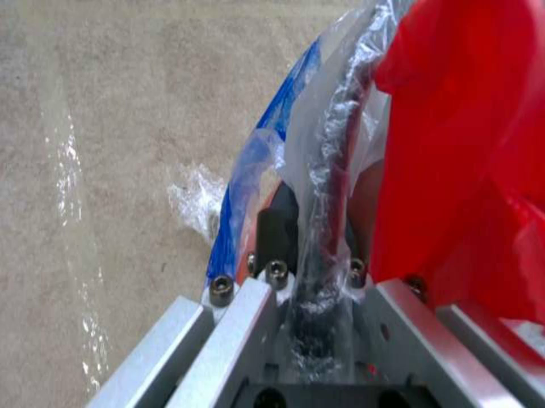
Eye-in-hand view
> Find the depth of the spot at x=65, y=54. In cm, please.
54.2 cm
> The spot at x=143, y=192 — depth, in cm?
50.2 cm
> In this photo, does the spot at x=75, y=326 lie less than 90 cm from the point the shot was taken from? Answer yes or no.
yes
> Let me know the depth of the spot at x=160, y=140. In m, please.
0.553 m
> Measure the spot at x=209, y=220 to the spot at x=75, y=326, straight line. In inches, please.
8.8 in
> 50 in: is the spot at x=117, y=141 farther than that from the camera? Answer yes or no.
no
